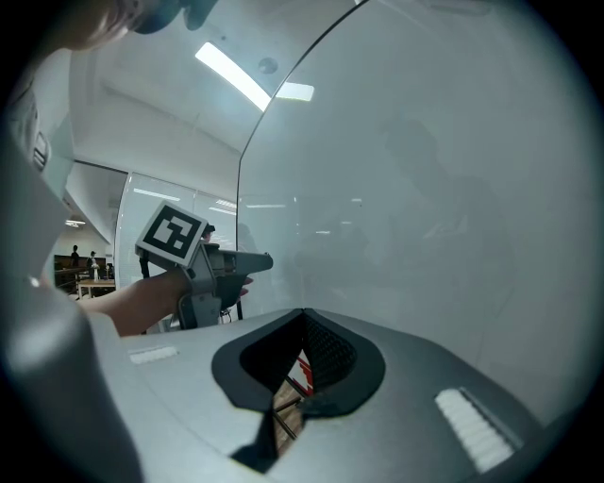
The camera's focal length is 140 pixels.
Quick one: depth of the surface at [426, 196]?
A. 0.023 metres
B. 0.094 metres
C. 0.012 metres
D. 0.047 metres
B
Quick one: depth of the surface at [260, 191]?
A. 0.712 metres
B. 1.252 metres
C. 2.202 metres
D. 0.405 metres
D
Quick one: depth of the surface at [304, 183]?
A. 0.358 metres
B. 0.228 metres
B
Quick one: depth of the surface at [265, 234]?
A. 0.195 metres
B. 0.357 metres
B
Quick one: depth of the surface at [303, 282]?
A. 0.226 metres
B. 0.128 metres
A
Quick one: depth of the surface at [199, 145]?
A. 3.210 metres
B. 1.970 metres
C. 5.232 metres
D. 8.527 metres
B
